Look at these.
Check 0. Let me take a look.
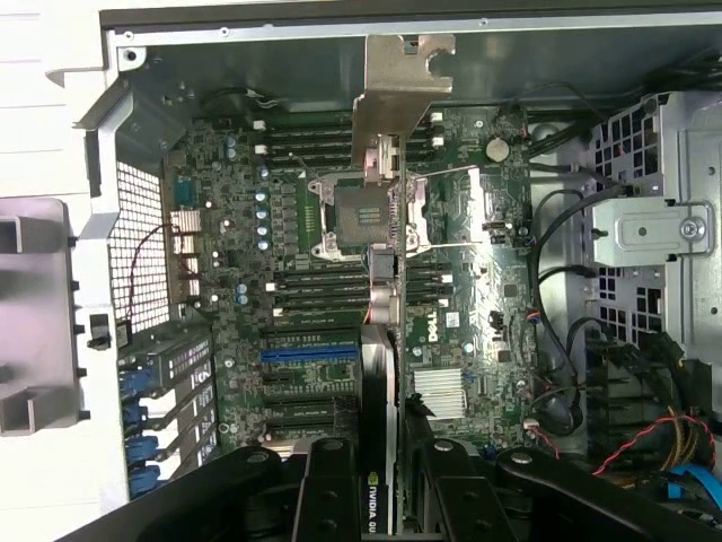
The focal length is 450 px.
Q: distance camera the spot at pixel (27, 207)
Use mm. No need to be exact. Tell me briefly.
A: Somewhere near 392 millimeters.
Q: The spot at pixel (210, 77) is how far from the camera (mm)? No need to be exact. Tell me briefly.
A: It's about 287 millimeters away.
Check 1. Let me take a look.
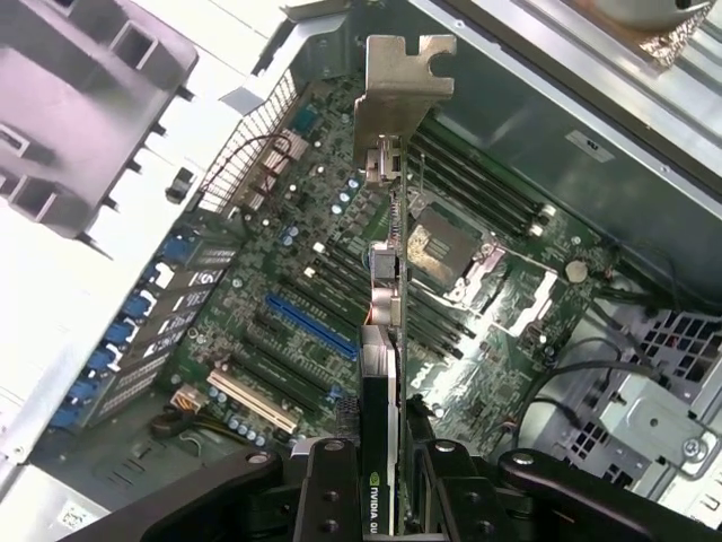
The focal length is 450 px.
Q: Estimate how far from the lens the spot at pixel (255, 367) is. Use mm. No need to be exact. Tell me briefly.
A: Depth: 384 millimeters.
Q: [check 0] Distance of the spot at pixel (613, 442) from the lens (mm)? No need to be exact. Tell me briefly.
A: Somewhere near 326 millimeters.
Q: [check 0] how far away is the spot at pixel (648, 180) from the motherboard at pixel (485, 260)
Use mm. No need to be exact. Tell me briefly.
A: That's roughly 135 millimeters.
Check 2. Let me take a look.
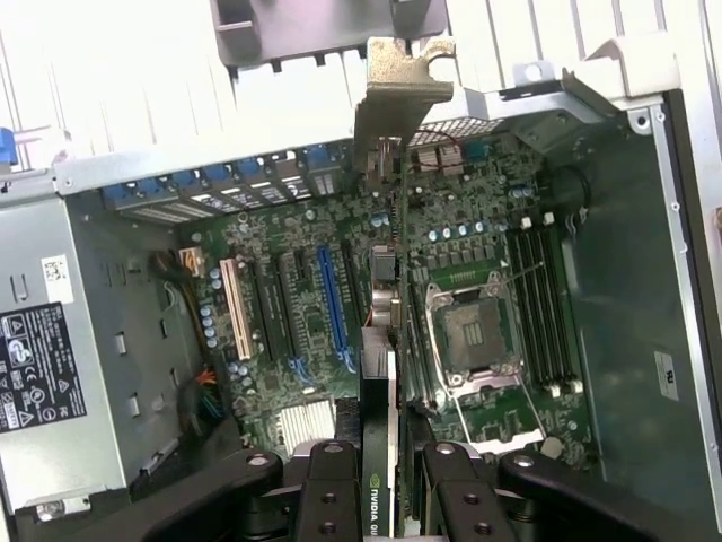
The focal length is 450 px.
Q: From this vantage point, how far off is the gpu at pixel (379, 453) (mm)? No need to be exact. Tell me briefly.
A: 130 millimeters from the camera.
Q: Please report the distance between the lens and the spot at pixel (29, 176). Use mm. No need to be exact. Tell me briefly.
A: It's roughly 234 millimeters from the lens.
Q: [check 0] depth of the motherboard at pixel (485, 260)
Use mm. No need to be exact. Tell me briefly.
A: I'd estimate 389 millimeters.
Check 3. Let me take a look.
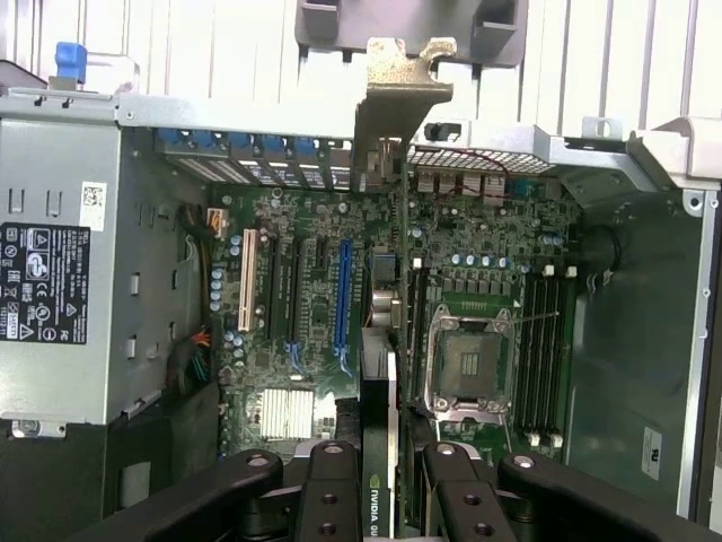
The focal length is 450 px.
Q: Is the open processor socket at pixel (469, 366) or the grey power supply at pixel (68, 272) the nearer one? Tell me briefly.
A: The grey power supply is the nearer one.
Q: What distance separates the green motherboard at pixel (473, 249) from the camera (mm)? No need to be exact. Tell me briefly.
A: Approximately 390 millimeters.
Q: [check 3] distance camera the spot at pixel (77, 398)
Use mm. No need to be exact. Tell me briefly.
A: About 239 millimeters.
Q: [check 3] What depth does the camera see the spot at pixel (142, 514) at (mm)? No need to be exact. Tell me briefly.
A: Its depth is about 80 millimeters.
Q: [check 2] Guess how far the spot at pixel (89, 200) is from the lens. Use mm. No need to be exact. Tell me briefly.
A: That's 259 millimeters.
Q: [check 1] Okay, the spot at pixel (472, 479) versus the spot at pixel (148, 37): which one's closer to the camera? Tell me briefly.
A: Looks like the spot at pixel (472, 479).
